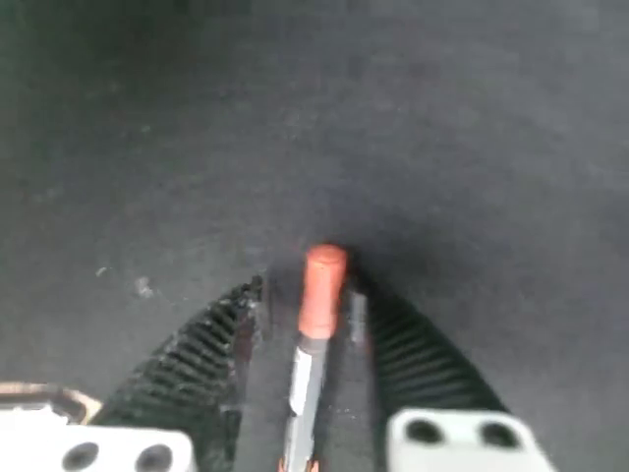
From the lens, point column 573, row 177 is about 0.096 m away.
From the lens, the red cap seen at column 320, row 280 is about 0.116 m away.
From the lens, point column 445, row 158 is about 0.098 m away.
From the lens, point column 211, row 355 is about 0.098 m away.
